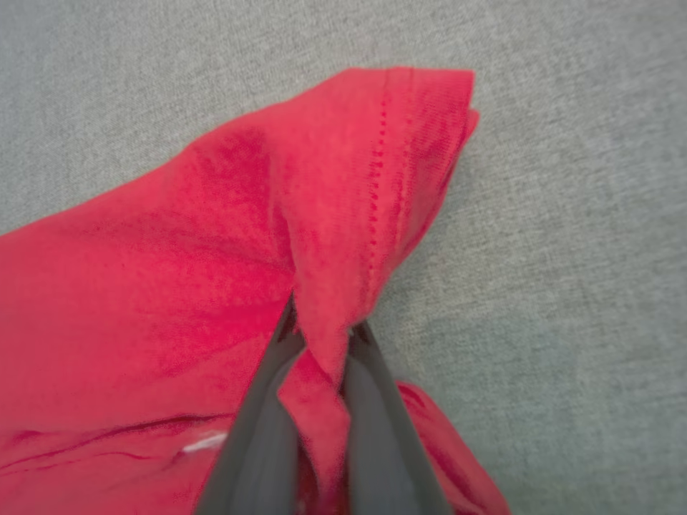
**Camera distance of pixel column 30, row 85 in millimeters? Tell me briefly.**
167 mm or so.

**How far away does pixel column 682, row 192 sit from the point where this was shot in millimeters? Tell me briefly.**
That's 99 mm.

**How far would I have to move to get from pixel column 682, row 192 to pixel column 118, row 23 in a straight line in millimeters? Tell me briefly.**
About 228 mm.

